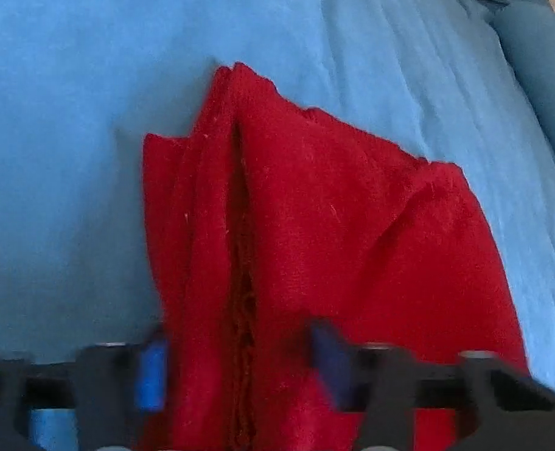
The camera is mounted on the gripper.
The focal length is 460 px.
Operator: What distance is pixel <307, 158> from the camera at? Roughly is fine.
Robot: 19 centimetres
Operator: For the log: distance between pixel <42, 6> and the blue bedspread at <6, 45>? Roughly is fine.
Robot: 3 centimetres
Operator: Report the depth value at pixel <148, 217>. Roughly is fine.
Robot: 15 centimetres
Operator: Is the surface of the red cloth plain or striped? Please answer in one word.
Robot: Plain
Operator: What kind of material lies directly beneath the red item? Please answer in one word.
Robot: Fabric
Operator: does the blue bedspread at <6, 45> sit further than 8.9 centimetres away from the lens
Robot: Yes
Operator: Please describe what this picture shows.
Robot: A folded red cloth lies on a blue fabric surface, with blurred dark gripper parts visible along the bottom edge.
